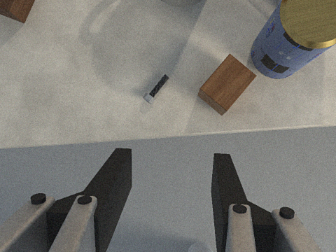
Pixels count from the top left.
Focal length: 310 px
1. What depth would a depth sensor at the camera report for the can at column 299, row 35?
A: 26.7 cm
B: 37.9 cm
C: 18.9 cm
A
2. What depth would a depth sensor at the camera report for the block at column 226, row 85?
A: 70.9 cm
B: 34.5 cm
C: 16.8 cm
B
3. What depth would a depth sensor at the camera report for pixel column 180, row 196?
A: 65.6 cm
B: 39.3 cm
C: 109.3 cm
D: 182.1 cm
C
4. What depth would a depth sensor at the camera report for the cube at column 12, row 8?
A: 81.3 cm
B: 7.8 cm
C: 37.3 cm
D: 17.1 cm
C
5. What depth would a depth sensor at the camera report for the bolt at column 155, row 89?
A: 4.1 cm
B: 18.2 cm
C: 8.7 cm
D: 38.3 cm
D
